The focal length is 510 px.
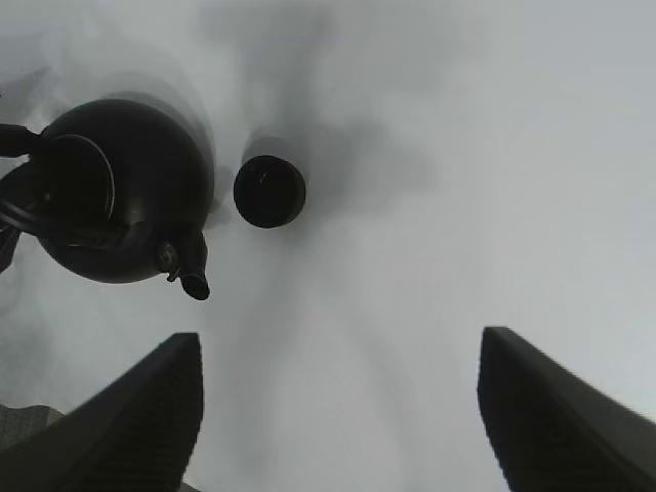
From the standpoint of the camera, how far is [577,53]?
1.073ft

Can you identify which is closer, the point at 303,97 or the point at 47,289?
the point at 303,97

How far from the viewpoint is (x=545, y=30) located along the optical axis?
333 millimetres

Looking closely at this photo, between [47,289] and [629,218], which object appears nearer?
[629,218]

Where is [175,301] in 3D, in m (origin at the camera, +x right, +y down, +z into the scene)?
(-0.127, 0.061, 0.427)

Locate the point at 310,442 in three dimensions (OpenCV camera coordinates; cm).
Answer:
(-1.4, 16.1, 38.8)

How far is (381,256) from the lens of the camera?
369 mm

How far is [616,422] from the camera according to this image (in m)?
0.08

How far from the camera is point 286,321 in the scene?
0.39 metres

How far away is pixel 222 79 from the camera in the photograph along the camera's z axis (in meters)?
0.41

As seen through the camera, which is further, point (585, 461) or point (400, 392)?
point (400, 392)

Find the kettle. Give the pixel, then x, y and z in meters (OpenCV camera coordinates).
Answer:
(114,205), at (-0.140, -0.015, 0.338)

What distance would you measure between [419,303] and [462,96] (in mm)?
145

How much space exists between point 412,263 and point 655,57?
195 mm

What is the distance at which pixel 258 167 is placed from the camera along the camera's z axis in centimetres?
37.5

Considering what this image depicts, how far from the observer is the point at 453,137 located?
0.35m

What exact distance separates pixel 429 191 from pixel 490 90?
77 millimetres

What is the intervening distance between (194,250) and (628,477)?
0.31 meters
